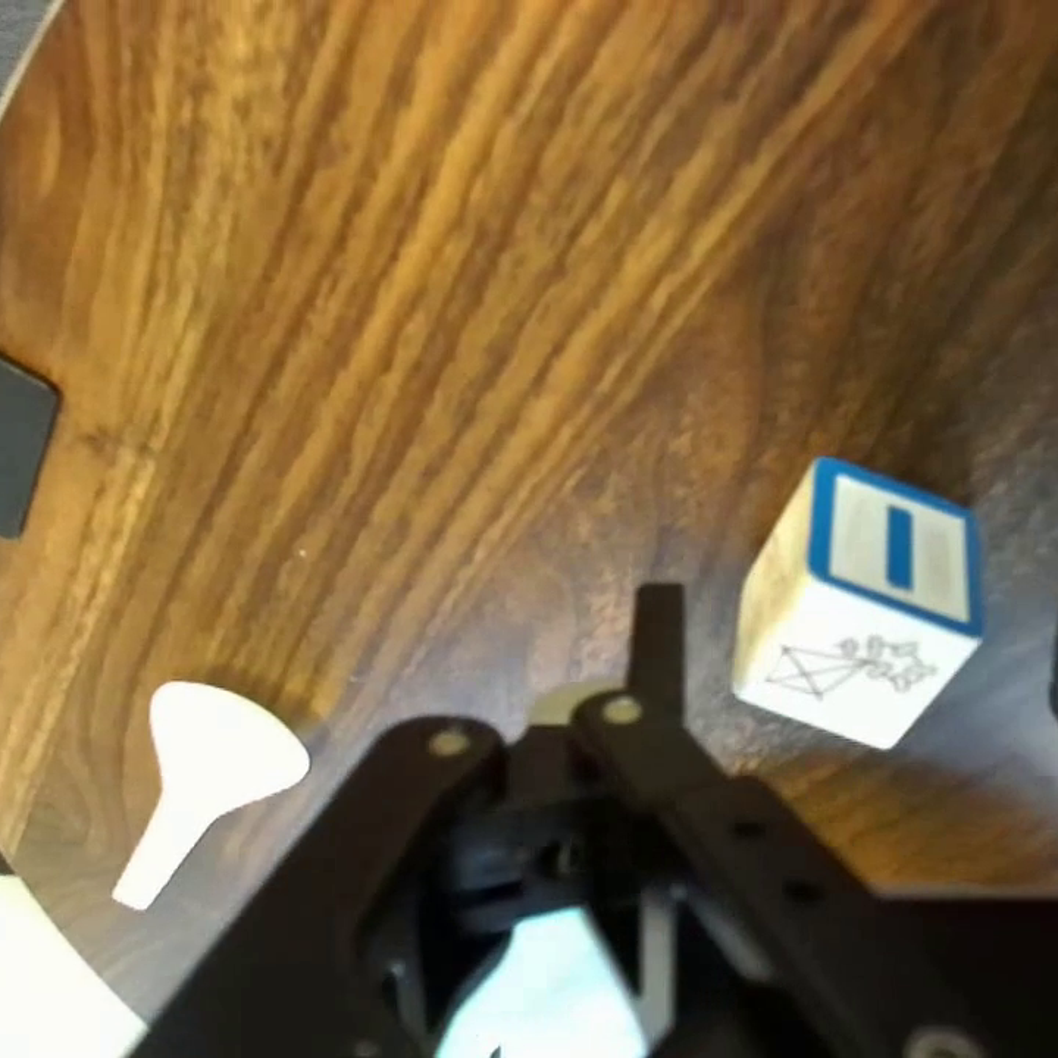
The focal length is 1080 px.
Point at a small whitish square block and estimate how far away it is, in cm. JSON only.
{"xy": [863, 600], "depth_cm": 15.1}
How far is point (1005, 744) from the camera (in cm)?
21.7
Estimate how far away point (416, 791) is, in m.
0.11
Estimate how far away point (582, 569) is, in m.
0.21
